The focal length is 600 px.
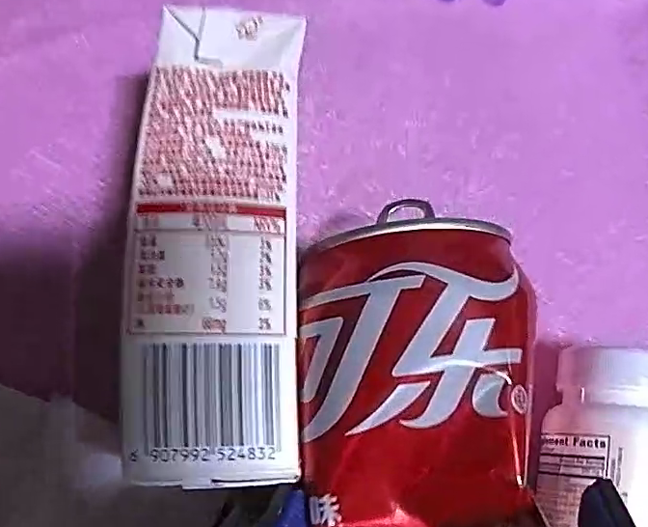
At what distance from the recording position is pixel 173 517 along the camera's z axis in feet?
0.50

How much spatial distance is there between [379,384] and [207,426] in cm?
3.6

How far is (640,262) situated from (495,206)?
62mm

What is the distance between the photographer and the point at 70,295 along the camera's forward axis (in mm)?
166

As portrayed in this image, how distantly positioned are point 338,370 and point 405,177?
95 mm

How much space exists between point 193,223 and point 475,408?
0.229 feet

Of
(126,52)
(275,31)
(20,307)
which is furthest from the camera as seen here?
(126,52)

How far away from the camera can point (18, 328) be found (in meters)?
0.16

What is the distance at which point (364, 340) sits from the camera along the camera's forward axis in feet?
0.38

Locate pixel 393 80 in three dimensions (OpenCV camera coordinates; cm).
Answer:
(2.2, -6.5, 20.3)

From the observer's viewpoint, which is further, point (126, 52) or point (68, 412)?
point (126, 52)

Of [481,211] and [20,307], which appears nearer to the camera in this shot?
[20,307]

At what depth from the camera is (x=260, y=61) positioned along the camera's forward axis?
0.452ft

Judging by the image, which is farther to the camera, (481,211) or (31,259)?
(481,211)

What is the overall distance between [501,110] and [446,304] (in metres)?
0.12

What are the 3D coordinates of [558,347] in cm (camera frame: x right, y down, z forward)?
(7.9, 2.8, 19.0)

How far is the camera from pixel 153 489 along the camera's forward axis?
15.5 cm

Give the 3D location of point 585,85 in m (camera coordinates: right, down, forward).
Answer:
(0.101, -0.075, 0.216)

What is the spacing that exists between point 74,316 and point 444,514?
0.386ft

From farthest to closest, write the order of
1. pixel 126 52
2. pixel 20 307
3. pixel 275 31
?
pixel 126 52
pixel 20 307
pixel 275 31

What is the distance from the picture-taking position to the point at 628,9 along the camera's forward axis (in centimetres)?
22.3

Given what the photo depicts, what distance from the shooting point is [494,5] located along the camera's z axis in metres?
0.22

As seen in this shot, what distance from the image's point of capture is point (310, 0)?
20.5 centimetres
